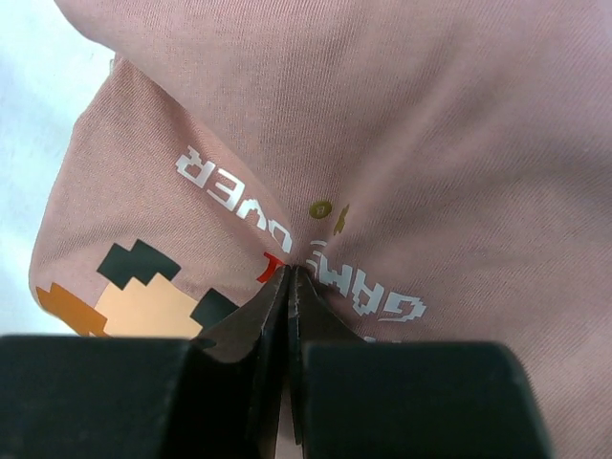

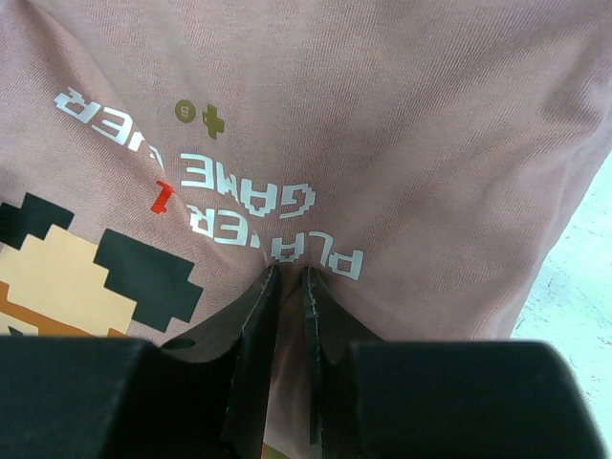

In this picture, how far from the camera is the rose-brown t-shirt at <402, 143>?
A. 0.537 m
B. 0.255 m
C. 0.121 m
C. 0.121 m
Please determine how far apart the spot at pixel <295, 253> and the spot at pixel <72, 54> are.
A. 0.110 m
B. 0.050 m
A. 0.110 m
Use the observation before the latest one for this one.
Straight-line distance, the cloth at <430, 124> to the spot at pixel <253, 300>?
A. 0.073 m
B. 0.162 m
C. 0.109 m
A. 0.073 m
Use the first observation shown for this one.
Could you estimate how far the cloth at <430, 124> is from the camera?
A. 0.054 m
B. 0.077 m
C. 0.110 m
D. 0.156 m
C. 0.110 m
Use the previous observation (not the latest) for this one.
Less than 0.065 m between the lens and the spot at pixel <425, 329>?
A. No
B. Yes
A. No
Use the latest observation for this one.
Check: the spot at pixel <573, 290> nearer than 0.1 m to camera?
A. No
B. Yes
A. No
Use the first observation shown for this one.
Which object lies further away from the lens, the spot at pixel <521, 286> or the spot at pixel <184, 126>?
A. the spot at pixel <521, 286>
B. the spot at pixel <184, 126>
B. the spot at pixel <184, 126>
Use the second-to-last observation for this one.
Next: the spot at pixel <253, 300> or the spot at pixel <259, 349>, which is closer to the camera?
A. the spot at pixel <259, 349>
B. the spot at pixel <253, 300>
A. the spot at pixel <259, 349>
